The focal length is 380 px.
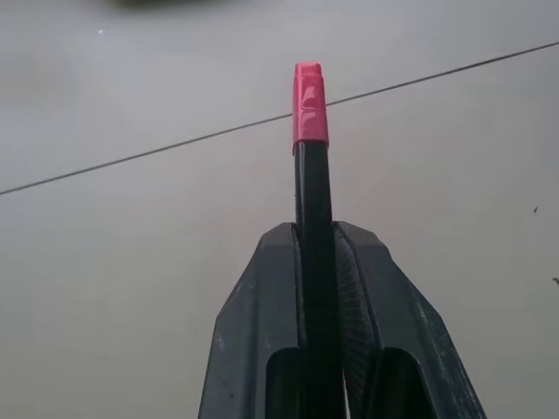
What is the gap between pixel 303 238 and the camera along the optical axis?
89 millimetres

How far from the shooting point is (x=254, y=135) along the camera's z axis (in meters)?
0.215

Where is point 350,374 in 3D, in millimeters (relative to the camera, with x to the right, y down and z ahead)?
(13, 31, 71)

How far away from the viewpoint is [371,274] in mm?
71

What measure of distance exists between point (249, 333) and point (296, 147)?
0.054 metres

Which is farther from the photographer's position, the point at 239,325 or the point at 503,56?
the point at 503,56

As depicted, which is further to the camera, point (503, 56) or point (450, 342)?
point (503, 56)

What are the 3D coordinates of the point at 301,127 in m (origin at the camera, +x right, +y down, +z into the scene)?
(0.006, -0.022, 0.103)

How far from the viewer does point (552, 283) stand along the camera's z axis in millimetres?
165

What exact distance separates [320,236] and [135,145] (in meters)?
0.157

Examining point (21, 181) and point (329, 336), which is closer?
point (329, 336)

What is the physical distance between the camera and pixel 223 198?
190 millimetres

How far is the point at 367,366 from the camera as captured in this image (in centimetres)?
6.2

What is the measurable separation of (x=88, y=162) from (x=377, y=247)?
0.180m

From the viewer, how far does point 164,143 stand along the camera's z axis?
210mm

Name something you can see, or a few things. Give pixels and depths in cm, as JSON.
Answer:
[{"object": "red cap", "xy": [307, 119], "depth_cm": 10.5}, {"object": "marker", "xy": [313, 263], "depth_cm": 8.5}]

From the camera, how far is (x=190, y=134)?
0.213 meters
